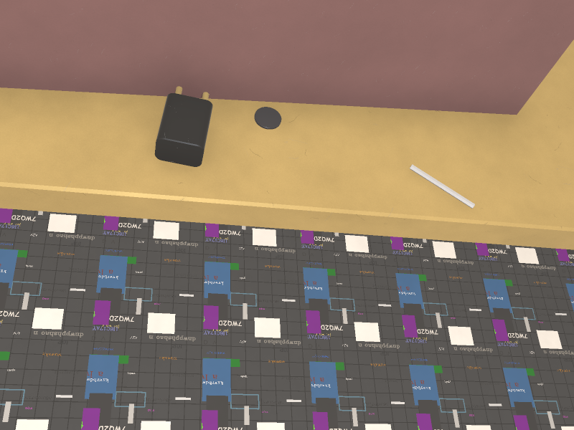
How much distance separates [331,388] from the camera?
1.179 metres

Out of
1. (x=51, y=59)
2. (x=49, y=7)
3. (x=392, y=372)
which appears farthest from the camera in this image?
(x=392, y=372)

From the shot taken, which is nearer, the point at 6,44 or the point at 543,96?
the point at 6,44

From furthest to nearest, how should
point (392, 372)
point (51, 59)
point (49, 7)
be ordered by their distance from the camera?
point (392, 372) > point (51, 59) > point (49, 7)

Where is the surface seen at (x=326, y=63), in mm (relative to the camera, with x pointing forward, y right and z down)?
(486, 28, -107)

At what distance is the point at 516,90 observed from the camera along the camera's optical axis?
1.764 ft

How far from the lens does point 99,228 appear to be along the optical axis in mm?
1245

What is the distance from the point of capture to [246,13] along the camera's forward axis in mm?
438

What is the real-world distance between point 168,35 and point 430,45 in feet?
0.596

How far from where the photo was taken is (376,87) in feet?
1.689

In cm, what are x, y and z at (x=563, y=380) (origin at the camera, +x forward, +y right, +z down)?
(128.6, 51.8, 31.0)

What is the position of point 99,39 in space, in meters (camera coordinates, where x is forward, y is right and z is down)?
(0.441, -0.121, -0.113)

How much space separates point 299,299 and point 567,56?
0.739 metres

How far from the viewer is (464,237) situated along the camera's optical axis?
1.684 feet

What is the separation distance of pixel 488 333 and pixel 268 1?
40.29 inches

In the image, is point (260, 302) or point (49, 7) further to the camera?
point (260, 302)

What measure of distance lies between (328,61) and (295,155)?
0.070 meters

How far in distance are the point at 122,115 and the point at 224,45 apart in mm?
87

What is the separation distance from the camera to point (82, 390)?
1087 mm

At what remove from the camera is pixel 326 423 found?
1.143 m

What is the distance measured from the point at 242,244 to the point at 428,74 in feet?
2.694

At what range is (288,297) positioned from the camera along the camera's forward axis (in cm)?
125.4
